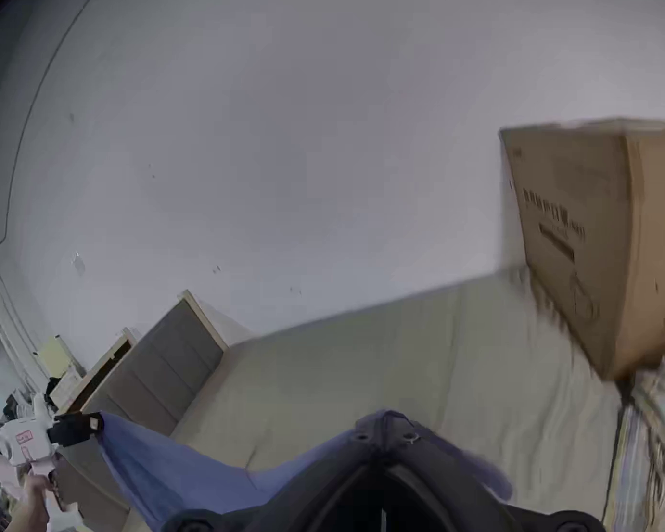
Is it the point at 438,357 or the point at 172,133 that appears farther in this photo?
the point at 172,133

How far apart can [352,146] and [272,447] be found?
0.95 metres

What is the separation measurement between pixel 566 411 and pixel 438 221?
71.1cm

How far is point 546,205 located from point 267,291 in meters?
1.10

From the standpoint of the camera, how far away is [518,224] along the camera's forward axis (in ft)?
2.65

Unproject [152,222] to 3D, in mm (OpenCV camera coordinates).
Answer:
(-925, -245, 1220)

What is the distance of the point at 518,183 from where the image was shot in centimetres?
71.8

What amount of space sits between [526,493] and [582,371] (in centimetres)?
31.2

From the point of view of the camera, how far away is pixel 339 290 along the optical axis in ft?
3.64

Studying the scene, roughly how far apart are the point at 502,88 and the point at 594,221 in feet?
1.90

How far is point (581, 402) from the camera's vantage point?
0.34 meters

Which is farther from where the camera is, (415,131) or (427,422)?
(415,131)

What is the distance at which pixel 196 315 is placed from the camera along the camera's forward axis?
1.32 metres

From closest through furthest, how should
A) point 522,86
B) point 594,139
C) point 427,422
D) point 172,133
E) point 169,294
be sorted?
point 594,139
point 427,422
point 522,86
point 172,133
point 169,294

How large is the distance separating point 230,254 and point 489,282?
41.78 inches

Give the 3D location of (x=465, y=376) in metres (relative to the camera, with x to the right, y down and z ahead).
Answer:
(0.317, 0.265, 0.563)

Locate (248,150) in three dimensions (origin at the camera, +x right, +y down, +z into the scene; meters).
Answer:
(-0.323, -0.434, 0.956)

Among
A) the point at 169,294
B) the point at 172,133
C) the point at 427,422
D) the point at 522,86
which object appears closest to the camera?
the point at 427,422

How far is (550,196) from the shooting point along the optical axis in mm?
515

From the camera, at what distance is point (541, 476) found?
0.27 metres

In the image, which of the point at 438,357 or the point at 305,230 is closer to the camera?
the point at 438,357

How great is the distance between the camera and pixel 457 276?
0.95m

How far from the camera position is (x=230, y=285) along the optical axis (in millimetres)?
1246
